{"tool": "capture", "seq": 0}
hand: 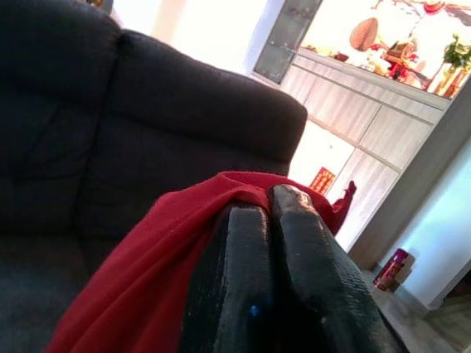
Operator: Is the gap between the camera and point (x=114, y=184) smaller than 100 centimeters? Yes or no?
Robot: Yes.
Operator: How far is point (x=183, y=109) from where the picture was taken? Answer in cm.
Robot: 86.2 centimeters.
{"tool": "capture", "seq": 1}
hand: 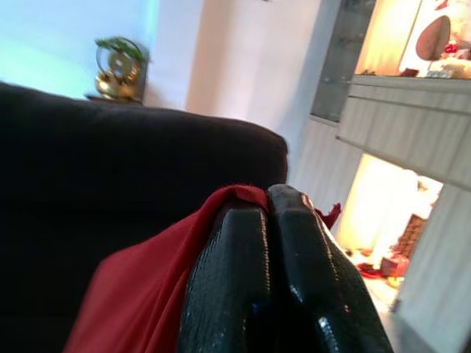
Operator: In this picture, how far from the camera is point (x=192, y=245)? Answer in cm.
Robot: 8.1 centimeters.
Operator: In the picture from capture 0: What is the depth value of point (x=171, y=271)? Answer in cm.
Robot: 9.5 centimeters.
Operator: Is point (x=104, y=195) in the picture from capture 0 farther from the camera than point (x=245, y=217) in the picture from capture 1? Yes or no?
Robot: Yes.
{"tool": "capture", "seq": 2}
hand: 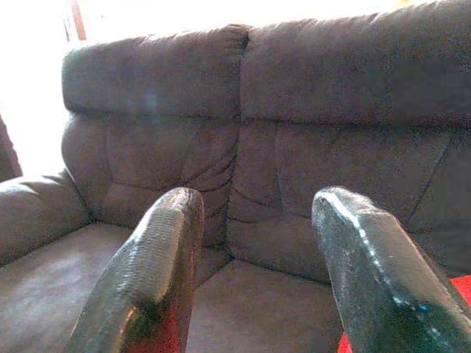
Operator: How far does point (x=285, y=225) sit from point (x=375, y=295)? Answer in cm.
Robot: 66.4 centimeters.
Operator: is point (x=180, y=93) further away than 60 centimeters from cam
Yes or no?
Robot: Yes.
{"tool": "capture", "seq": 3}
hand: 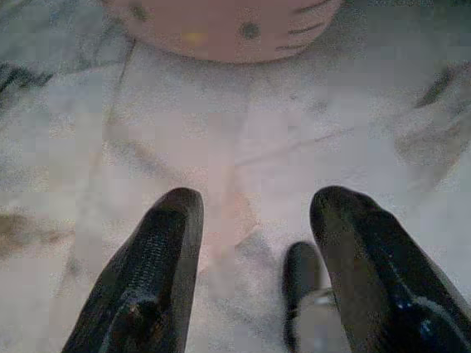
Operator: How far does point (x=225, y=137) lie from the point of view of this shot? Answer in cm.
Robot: 63.5 centimeters.
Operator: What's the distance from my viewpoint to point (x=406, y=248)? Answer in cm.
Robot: 6.5 centimeters.
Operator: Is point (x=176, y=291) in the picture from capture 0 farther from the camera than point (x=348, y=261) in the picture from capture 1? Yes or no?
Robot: Yes.
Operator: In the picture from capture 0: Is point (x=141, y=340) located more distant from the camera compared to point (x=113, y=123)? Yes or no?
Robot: No.
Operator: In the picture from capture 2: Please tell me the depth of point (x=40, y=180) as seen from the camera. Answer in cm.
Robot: 96.4 centimeters.
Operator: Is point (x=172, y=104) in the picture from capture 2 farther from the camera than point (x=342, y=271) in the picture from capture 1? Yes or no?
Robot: Yes.
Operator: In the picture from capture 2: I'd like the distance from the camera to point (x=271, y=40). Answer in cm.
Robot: 67.5 centimeters.
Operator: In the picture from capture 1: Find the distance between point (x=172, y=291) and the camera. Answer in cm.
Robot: 7.7 centimeters.
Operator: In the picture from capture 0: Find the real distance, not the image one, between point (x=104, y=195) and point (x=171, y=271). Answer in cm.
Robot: 81.6 centimeters.
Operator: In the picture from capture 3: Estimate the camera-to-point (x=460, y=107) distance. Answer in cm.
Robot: 63.4 centimeters.
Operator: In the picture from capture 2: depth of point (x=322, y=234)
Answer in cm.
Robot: 9.6 centimeters.
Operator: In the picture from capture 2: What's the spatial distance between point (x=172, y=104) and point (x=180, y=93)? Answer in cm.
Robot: 4.5 centimeters.
